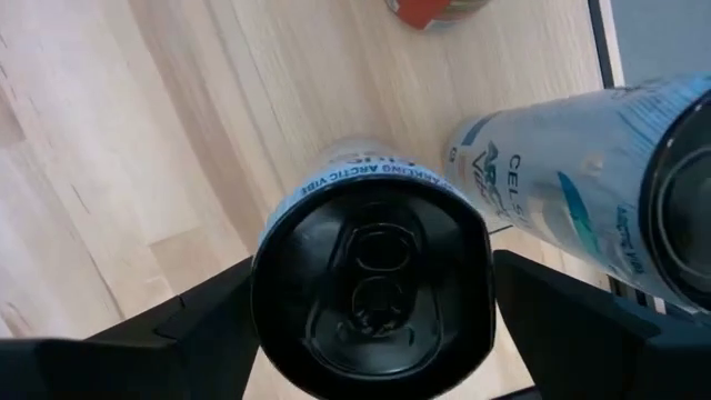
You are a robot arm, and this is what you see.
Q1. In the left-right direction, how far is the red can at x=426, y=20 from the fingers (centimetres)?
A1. Right: 2.8 cm

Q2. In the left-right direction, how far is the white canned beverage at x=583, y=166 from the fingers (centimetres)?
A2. Right: 4.8 cm

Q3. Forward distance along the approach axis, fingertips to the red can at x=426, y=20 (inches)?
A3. 4.4 in

